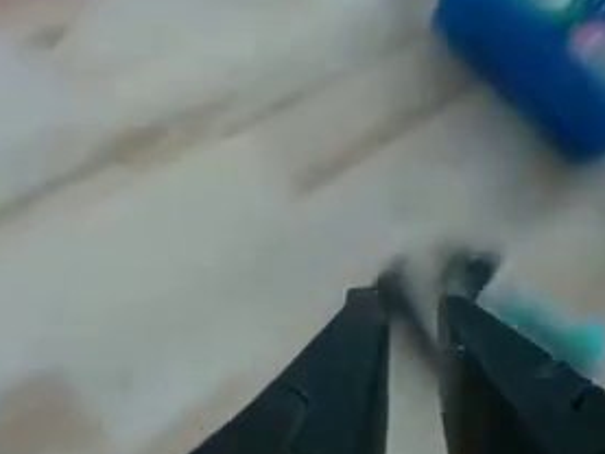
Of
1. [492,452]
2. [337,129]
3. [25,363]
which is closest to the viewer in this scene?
[492,452]

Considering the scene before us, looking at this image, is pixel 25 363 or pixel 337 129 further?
pixel 337 129

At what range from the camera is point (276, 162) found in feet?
1.135

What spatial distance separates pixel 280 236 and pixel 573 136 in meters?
0.218

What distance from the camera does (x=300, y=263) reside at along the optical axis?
1.069 feet

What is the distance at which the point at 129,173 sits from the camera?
1.024ft

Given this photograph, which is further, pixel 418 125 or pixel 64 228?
pixel 418 125

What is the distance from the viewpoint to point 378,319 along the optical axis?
9.4 centimetres

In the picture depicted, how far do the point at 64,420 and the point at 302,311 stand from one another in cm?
10.6

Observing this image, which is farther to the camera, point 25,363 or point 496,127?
point 496,127

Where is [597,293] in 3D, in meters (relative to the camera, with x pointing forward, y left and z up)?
(0.394, -0.169, -0.038)

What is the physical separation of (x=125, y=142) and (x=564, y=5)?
32.8 centimetres

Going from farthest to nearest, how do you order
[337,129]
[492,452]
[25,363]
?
[337,129] → [25,363] → [492,452]

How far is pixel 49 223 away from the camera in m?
0.288

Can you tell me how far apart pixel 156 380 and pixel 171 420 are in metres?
0.016

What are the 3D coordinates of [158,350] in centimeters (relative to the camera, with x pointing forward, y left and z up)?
(28.2, 5.6, -4.8)

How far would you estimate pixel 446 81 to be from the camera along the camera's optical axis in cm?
42.6

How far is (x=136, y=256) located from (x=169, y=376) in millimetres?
52

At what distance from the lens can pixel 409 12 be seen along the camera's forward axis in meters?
0.443

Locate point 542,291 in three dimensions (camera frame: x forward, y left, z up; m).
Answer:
(0.378, -0.131, -0.035)

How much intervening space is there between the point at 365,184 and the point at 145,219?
0.381 ft

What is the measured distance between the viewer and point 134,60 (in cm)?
34.0

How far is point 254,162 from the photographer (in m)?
0.341
